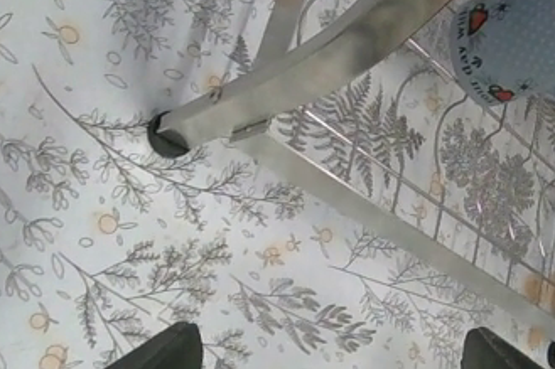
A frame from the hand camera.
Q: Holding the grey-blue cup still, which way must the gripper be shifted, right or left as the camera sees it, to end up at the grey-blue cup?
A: right
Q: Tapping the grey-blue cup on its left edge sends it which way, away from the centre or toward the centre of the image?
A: away from the centre
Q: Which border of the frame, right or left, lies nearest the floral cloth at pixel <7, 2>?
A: left
